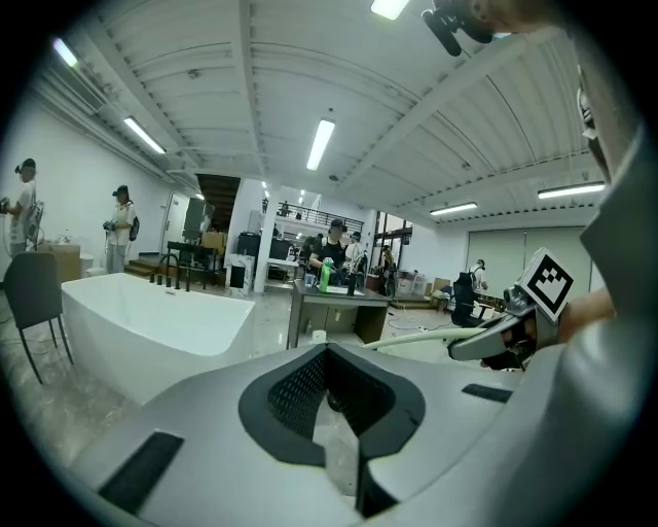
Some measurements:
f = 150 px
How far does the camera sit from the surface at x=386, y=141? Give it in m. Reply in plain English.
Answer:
About 1.88 m.
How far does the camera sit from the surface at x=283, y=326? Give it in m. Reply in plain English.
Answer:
About 1.26 m.
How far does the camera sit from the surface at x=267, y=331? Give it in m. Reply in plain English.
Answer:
About 1.13 m.
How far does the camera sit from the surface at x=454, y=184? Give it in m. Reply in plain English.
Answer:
About 2.41 m.
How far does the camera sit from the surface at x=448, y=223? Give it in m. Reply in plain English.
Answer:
About 4.06 m.
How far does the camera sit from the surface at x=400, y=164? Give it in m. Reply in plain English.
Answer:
About 2.40 m.
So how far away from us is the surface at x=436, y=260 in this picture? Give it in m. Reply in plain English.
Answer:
I'd say 4.24 m.
